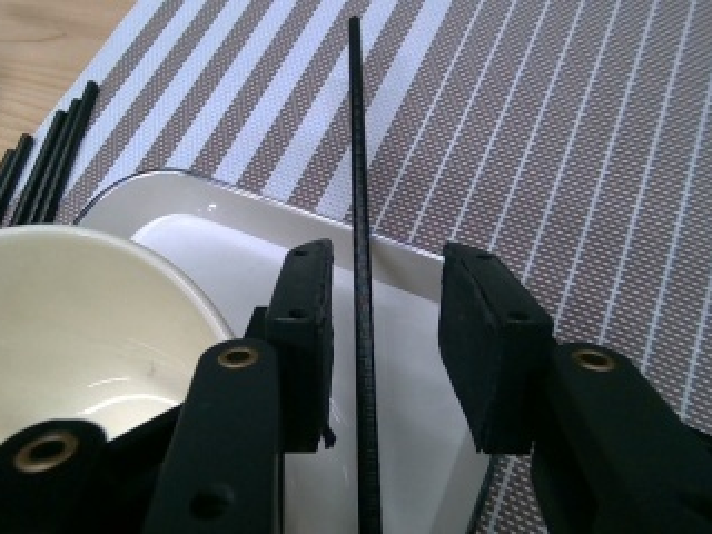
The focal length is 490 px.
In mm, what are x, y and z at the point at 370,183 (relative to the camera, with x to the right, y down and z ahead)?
(5, -30, 175)

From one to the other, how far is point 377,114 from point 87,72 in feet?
0.463

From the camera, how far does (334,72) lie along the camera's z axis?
0.199 meters

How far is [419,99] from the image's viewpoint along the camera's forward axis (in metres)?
0.187

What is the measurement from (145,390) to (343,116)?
0.121 meters

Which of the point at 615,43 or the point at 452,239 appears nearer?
the point at 452,239

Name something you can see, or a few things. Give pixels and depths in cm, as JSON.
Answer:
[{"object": "striped mat", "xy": [601, 143], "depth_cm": 16.8}, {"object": "small tray", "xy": [412, 368], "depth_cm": 14.5}]

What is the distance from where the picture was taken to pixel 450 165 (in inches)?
6.80

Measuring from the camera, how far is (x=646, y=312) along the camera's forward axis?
145 millimetres

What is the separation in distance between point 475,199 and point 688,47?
10.2 cm

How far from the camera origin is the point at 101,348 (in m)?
0.131

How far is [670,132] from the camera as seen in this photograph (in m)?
0.167

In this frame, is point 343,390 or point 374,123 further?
point 374,123

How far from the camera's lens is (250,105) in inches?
7.82

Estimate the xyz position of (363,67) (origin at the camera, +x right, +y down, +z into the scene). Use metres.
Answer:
(0.003, -0.082, 0.197)

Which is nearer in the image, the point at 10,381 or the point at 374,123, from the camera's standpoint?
the point at 10,381

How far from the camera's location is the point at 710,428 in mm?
132

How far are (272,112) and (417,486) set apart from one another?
0.147m
